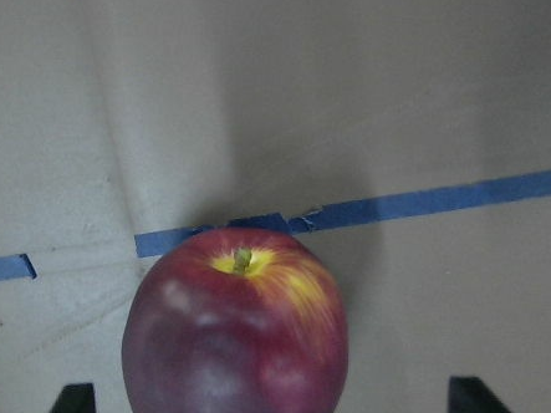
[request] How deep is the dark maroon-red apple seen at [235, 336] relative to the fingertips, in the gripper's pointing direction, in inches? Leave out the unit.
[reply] 0.5
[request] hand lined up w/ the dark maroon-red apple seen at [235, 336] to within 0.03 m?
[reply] Yes
